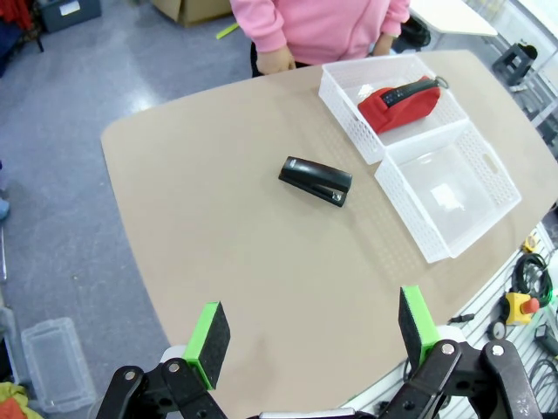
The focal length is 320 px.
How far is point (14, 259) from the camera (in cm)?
118.2
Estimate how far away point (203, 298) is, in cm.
43.5
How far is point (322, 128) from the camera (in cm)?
59.8
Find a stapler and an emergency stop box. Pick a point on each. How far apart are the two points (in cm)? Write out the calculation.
Stapler: at (316, 181), depth ≈ 50.0 cm
Emergency stop box: at (520, 306), depth ≈ 60.7 cm
Offset in the image plane ≈ 61.7 cm
Depth offset = 60.7 - 50.0 = 10.7 cm
Distance = √(offset in the image plane² + depth offset²) = √(61.7² + 10.7²) = 62.6 cm
